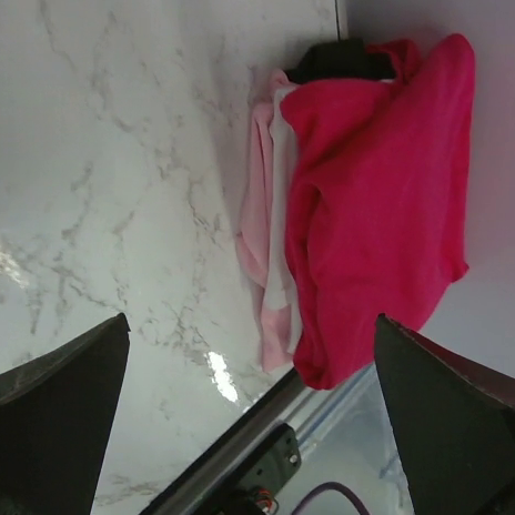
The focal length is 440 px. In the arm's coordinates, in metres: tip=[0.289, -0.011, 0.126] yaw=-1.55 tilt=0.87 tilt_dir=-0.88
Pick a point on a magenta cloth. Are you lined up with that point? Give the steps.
Magenta cloth: pixel (375, 213)
Spot straight below the gripper: (96, 248)
Error right in the image ≈ 0.137 m
Error up in the image ≈ 0.010 m
Image right, in the arm's axes = (cos(yaw), sin(yaw)) = (cos(-1.55), sin(-1.55)) = (0.021, -1.000)
Image up, in the arm's axes = (-sin(yaw), cos(yaw)) = (1.000, 0.021)
Move = error right × image right + error up × image up = 0.137 × (0.021, -1.000) + 0.010 × (1.000, 0.021) = (0.013, -0.137) m
Target = tip + move = (0.289, -0.011) + (0.013, -0.137) = (0.302, -0.148) m
Distance to move = √(0.013² + (-0.137)²) = 0.138 m
Lined up (within 0.02 m)? 0.138 ≥ 0.02, so no
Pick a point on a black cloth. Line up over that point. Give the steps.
Black cloth: pixel (346, 58)
Spot straight below the gripper: (96, 248)
Error right in the image ≈ 0.174 m
Error up in the image ≈ 0.099 m
Image right, in the arm's axes = (cos(yaw), sin(yaw)) = (cos(-1.55), sin(-1.55)) = (0.021, -1.000)
Image up, in the arm's axes = (-sin(yaw), cos(yaw)) = (1.000, 0.021)
Move = error right × image right + error up × image up = 0.174 × (0.021, -1.000) + 0.099 × (1.000, 0.021) = (0.103, -0.172) m
Target = tip + move = (0.289, -0.011) + (0.103, -0.172) = (0.392, -0.183) m
Distance to move = √(0.103² + (-0.172)²) = 0.200 m
Lined up before the move (within 0.02 m)? 0.200 ≥ 0.02, so no
